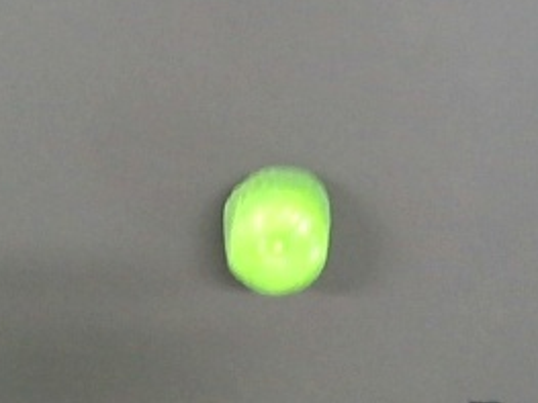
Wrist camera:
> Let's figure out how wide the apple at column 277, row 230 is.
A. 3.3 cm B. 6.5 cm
B
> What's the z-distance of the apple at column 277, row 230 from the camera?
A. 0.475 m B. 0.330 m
A
